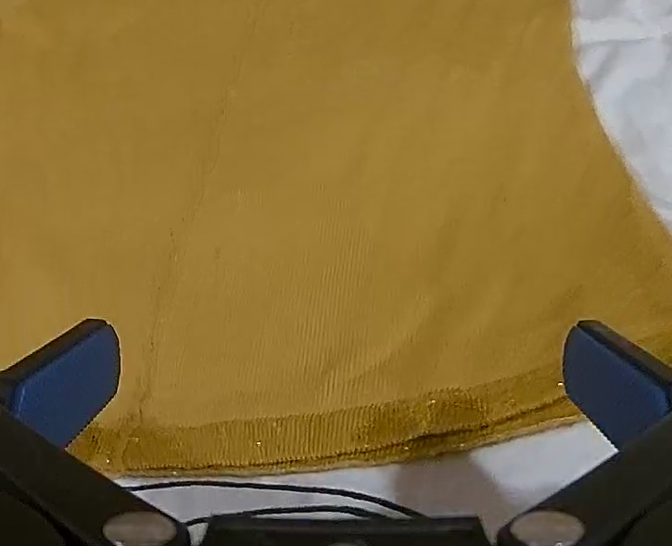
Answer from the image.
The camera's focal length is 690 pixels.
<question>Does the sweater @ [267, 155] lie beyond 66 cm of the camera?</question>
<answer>no</answer>
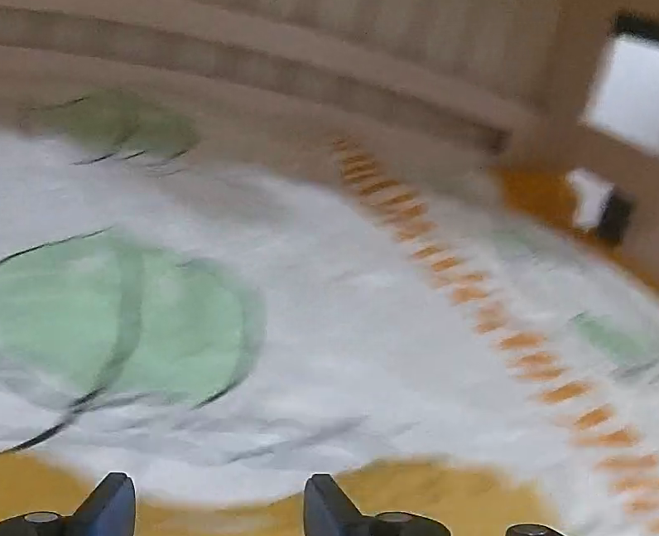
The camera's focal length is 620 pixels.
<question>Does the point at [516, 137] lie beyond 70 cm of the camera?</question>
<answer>yes</answer>
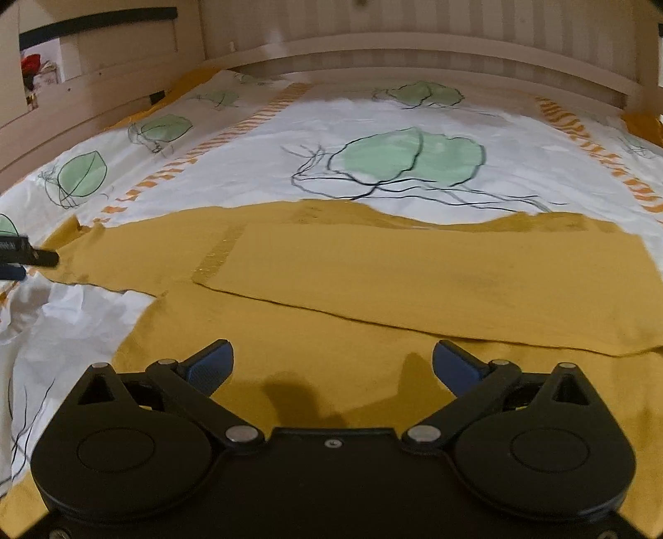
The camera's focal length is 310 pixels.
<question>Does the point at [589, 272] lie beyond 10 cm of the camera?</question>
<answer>yes</answer>
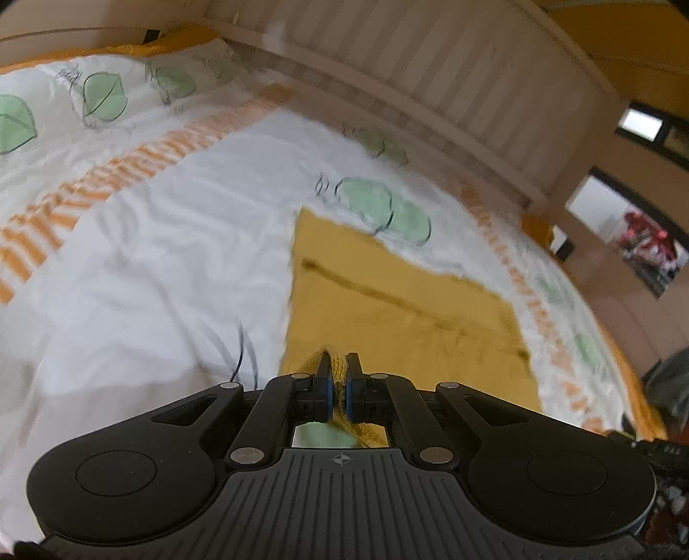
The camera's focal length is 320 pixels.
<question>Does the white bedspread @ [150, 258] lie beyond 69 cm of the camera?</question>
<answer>no</answer>
